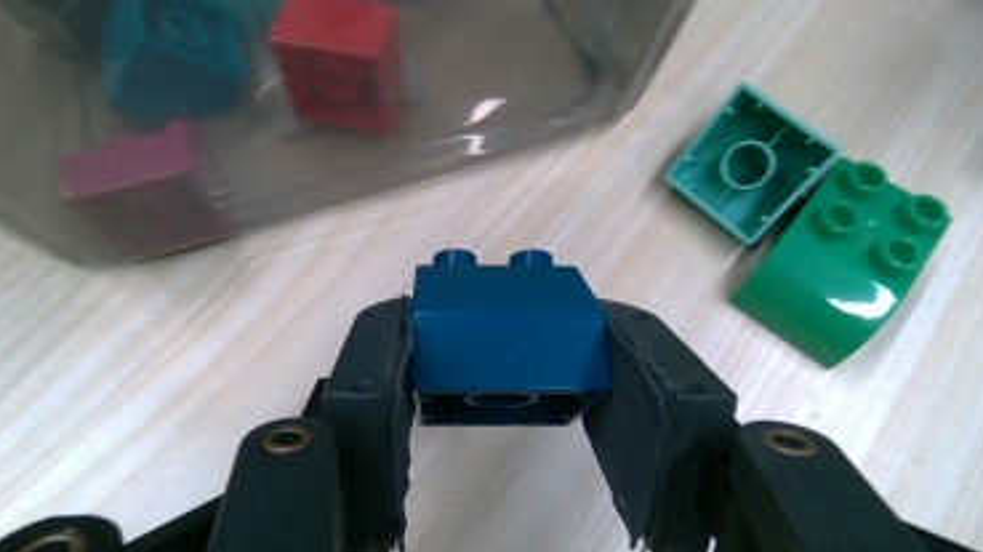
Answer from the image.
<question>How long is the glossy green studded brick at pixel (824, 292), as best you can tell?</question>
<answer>Approximately 2.0in.</answer>
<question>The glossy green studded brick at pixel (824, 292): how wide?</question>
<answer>Approximately 1.3in.</answer>
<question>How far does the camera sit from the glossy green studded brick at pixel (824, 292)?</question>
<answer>Approximately 5.8in.</answer>
